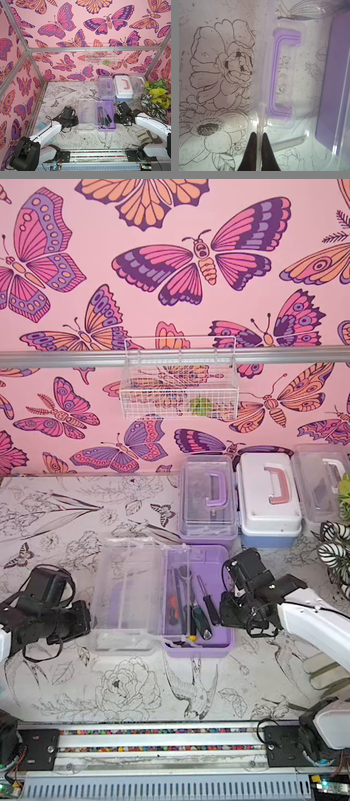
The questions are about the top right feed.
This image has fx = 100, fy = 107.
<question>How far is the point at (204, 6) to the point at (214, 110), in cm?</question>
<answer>Roughly 10.9 cm.</answer>
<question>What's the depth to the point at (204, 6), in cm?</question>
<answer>Around 9.7 cm.</answer>
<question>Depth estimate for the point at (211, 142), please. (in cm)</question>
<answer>11.7 cm from the camera.</answer>
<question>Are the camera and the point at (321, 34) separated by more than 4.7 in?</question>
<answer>Yes.</answer>
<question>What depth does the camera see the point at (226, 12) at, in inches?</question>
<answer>About 4.3 in from the camera.</answer>
